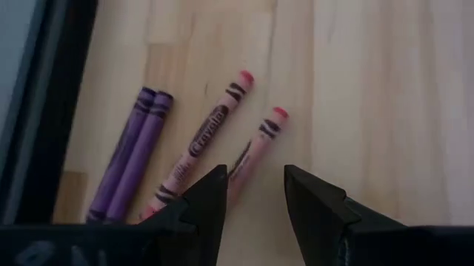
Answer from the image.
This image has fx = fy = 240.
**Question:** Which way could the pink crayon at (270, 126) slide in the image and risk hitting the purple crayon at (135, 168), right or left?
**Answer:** left

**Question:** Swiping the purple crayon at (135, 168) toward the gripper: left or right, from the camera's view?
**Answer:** right

